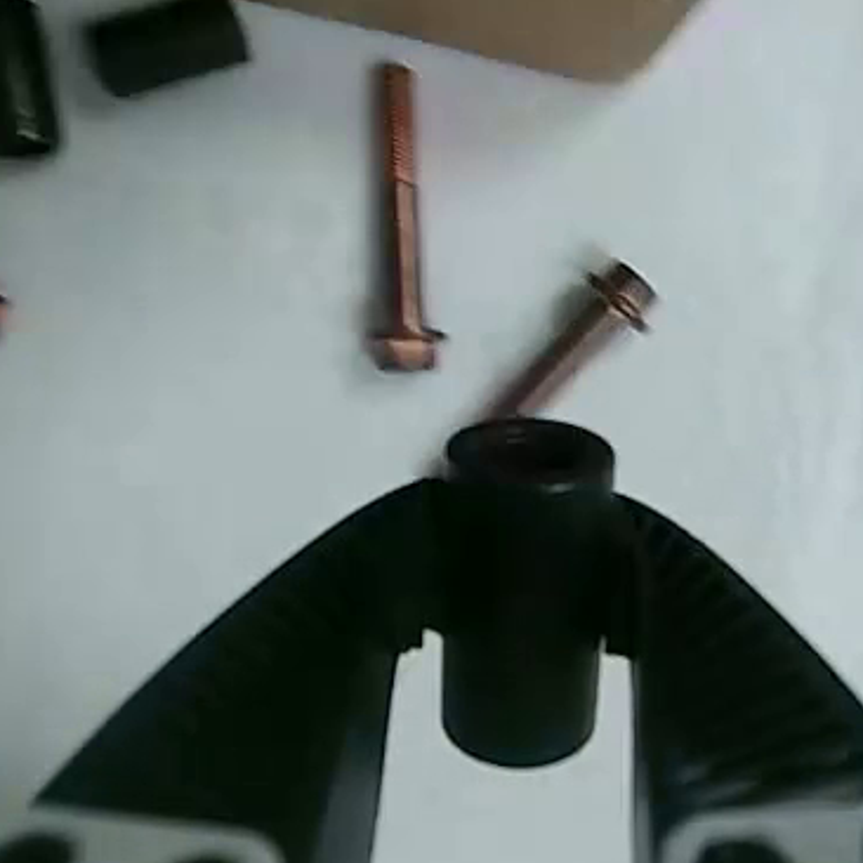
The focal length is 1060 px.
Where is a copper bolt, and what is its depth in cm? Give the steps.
Position in the image: (406, 345)
Edges: (405, 371), (414, 109)
Size in the image = sqrt((414 - 405)^2 + (371 - 109)^2) = 262 px
Real size ≈ 6.4 cm
Distance from the camera = focal length * real size / size in the image = 1060 * 6.4 / 262 = 25.9 cm
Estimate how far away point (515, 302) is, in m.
0.266
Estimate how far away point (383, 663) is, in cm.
11.0
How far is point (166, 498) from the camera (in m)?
0.258
